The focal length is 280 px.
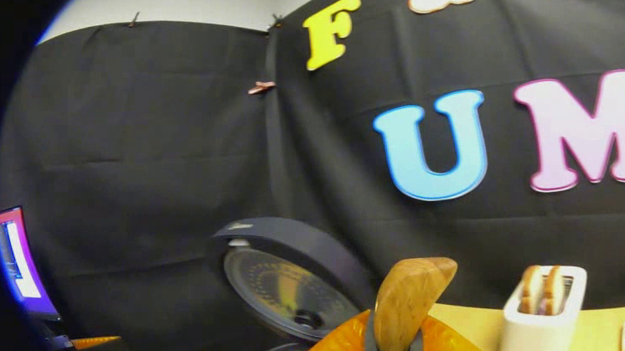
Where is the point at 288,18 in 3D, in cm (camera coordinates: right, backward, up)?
(-17.2, -104.2, 80.8)

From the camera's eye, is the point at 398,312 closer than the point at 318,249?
Yes

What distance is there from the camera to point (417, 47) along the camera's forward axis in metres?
0.667

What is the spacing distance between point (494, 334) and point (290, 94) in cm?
105.5

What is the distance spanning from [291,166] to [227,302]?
2.034 ft

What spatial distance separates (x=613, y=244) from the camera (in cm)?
28.8

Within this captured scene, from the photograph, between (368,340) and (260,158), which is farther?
(260,158)

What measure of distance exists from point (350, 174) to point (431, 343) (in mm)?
756

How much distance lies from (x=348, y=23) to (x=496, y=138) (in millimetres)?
674

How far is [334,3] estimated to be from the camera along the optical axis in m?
0.850

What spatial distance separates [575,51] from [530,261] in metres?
0.633

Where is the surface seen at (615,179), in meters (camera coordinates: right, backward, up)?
(0.644, -0.296, 0.005)

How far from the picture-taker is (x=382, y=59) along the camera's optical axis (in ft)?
2.433

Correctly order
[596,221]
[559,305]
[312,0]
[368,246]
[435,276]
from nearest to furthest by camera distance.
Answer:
[435,276] < [559,305] < [596,221] < [368,246] < [312,0]

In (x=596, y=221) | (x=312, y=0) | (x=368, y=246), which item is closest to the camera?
(x=596, y=221)

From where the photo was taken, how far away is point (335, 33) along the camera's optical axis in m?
0.852

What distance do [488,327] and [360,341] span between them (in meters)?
0.570

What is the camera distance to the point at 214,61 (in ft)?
3.267

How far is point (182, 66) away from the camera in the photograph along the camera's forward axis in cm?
91.3

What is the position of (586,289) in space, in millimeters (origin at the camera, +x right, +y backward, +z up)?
(639, -330, -322)

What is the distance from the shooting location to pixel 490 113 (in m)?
0.534

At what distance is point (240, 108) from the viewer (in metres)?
1.034

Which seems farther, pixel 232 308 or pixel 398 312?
pixel 232 308
